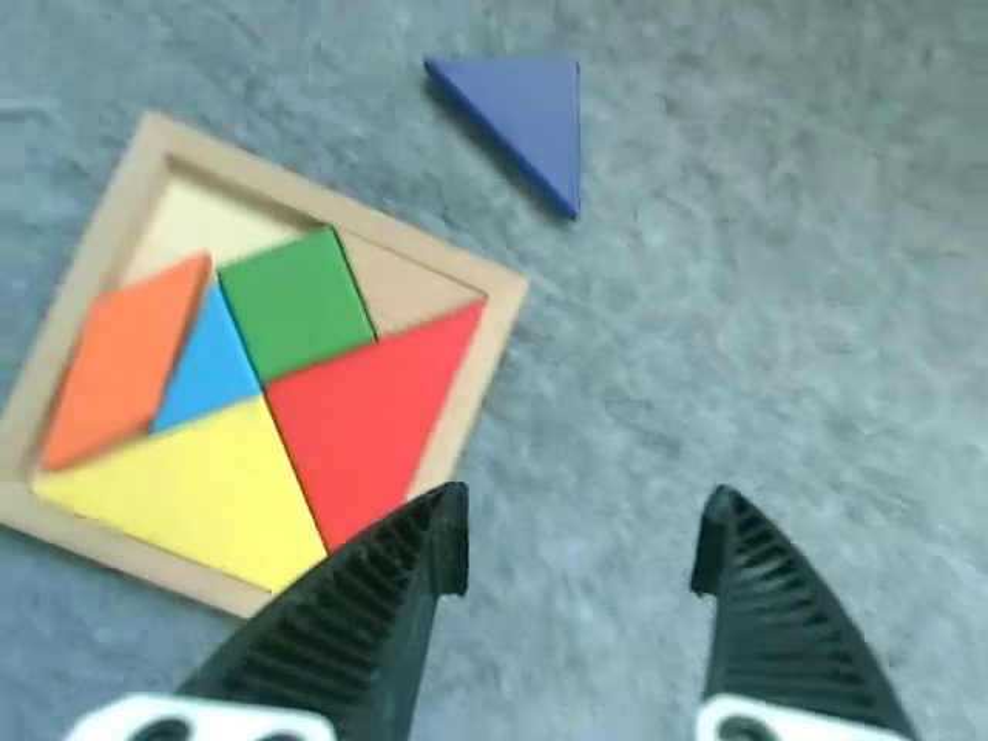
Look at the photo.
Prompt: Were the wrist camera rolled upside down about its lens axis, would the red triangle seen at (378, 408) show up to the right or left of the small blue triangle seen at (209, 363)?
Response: left

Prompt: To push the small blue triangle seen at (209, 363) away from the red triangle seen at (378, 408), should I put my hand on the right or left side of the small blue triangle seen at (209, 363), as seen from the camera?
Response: right

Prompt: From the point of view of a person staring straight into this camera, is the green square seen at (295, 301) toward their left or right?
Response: right

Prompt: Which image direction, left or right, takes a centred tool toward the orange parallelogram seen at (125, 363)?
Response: left

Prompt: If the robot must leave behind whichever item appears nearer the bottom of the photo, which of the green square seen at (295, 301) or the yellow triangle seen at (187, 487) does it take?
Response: the green square

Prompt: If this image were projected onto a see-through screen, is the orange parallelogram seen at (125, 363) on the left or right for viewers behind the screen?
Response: right

